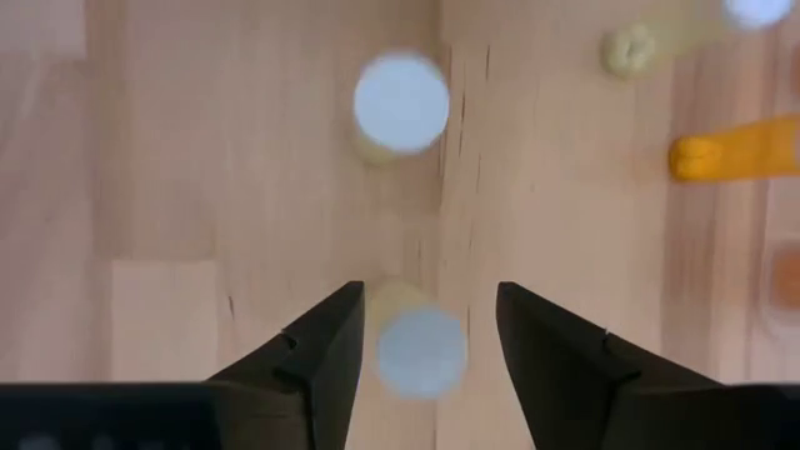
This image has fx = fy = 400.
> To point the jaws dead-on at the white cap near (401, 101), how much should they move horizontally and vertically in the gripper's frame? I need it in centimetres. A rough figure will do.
left by 1; up by 5
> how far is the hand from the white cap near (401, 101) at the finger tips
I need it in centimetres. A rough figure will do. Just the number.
6
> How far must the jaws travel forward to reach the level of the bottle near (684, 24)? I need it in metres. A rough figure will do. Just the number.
0.06
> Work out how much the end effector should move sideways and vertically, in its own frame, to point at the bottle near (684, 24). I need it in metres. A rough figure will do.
right by 0.09; up by 0.07
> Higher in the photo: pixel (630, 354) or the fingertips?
the fingertips
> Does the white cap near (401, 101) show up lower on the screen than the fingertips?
no
